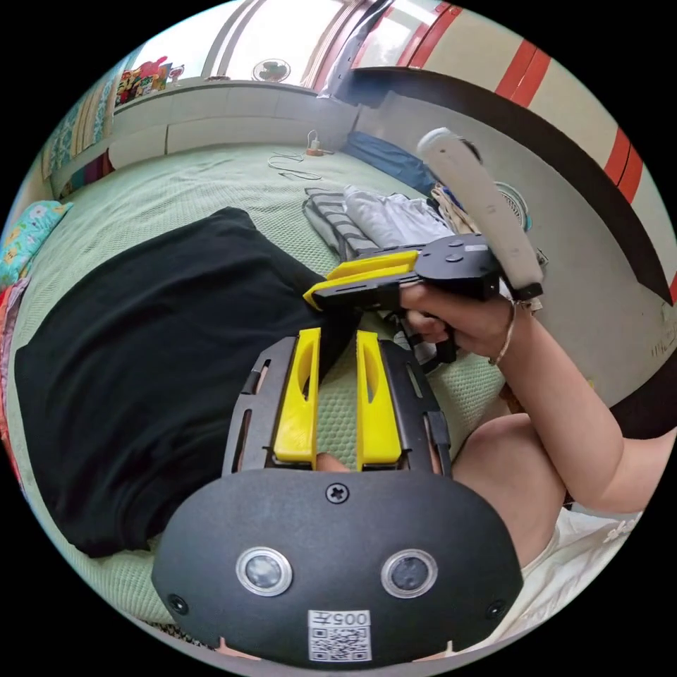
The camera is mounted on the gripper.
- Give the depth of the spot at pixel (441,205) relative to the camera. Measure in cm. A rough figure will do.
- about 39 cm
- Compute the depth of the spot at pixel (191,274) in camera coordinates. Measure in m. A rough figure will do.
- about 0.20 m
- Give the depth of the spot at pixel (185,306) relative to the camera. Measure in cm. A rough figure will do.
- about 19 cm
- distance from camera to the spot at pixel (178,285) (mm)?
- about 193 mm
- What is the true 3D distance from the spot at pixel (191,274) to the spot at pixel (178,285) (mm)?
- about 23 mm
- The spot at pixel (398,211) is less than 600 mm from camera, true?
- yep
